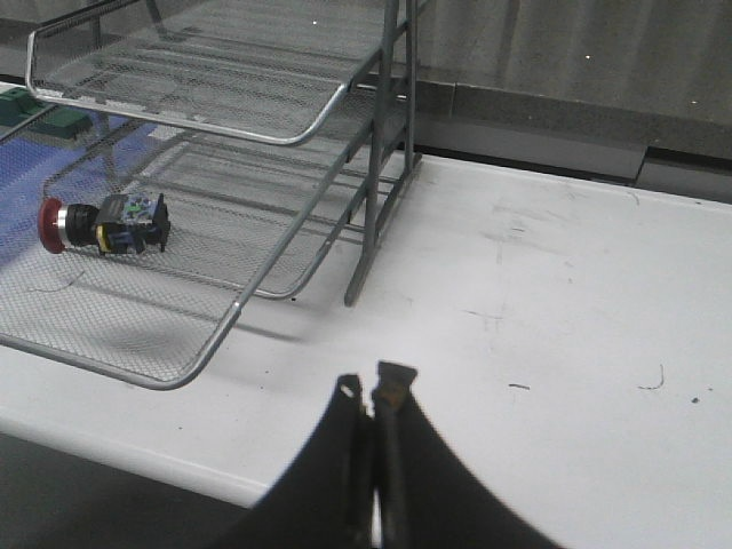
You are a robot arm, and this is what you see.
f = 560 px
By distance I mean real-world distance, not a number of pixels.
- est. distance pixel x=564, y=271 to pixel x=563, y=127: 19.6 cm
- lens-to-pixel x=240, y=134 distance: 39.3 cm
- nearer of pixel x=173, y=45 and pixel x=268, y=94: Pixel x=268, y=94
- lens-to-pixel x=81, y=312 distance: 46.8 cm
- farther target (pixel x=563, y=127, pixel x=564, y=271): Pixel x=563, y=127
